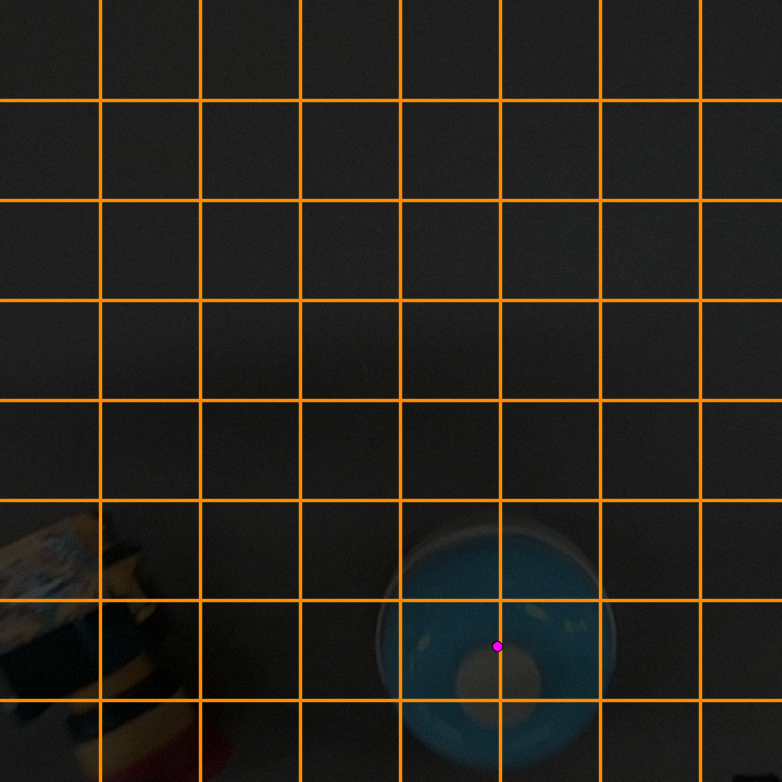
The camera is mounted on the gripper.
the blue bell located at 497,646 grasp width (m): 0.057
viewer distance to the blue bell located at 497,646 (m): 0.219
